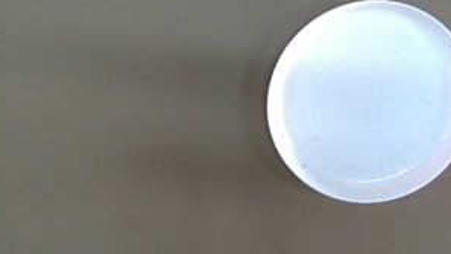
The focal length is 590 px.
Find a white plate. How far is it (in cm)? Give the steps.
Position in the image: (371, 99)
Opposite edges: (371, 0), (371, 203)
Size in pixels = 203 - 0 = 203 px
Physical size ≈ 18.6 cm
Distance from the camera = focal length × physical size / size in pixels = 590 × 18.6 / 203 = 54.1 cm
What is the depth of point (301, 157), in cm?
54.5
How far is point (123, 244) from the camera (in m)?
0.57
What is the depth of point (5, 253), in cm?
57.1
